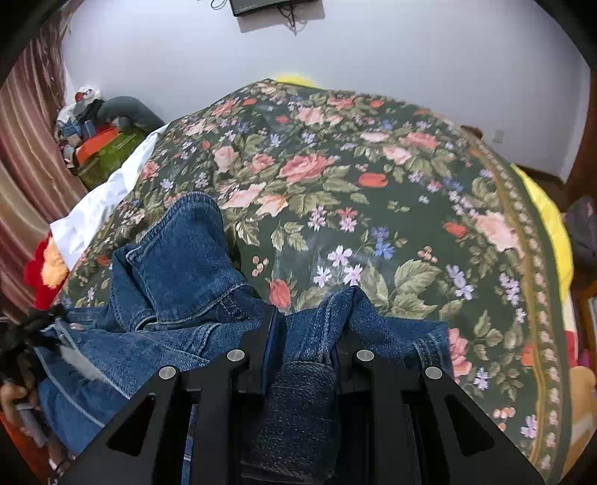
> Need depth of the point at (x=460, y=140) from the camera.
Depth: 255 millimeters.
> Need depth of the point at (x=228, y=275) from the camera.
Depth: 139 millimeters.
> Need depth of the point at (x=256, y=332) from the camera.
Depth: 95 millimeters.
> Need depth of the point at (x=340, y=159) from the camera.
Depth: 238 millimeters.
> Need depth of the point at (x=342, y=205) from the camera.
Depth: 182 millimeters.
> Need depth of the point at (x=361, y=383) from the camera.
Depth: 68 millimeters.
